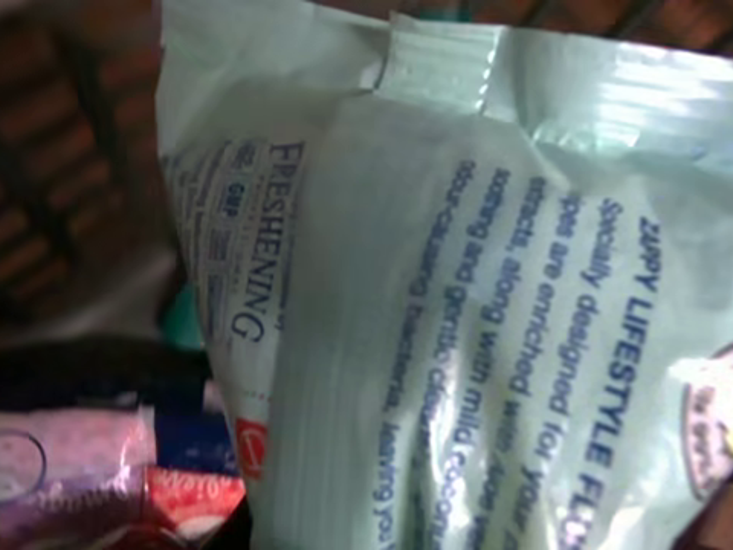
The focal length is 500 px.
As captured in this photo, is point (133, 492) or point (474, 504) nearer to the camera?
point (474, 504)

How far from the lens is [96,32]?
152mm

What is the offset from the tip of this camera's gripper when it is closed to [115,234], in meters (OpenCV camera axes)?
(-0.119, -0.053, 0.140)

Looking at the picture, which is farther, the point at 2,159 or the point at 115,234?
the point at 115,234

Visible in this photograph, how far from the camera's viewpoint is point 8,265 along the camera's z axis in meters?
0.20

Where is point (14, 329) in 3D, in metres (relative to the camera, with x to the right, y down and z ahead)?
(-0.163, 0.025, 0.230)

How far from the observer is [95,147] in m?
0.19

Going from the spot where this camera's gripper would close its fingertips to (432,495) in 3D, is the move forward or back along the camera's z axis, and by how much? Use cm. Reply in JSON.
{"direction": "back", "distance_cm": 5.0}

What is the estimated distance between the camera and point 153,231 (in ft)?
0.84

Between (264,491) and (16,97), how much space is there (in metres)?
0.15

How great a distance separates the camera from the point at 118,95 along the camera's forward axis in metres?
0.18

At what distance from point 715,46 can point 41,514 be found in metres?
0.32

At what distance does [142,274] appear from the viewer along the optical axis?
0.26 meters

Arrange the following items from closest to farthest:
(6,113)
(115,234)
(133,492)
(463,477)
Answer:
(463,477), (6,113), (133,492), (115,234)

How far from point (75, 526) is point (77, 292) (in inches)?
4.28

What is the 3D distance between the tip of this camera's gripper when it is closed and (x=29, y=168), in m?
0.16

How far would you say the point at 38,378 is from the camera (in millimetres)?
242

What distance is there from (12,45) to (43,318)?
0.479ft

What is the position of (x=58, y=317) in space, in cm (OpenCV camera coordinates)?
(-15.2, 2.1, 24.5)

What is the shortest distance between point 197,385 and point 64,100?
0.13 metres

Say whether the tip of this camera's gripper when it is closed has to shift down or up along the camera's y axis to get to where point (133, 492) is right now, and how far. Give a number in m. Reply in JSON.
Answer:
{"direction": "down", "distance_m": 0.051}

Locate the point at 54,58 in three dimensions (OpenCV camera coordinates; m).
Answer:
(-0.093, -0.064, 0.148)

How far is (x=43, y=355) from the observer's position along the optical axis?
0.805ft

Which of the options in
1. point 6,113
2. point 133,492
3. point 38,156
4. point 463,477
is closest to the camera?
point 463,477

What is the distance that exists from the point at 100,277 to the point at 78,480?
10.2cm

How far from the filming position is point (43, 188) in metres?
0.18

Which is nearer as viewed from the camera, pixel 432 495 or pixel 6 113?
pixel 432 495
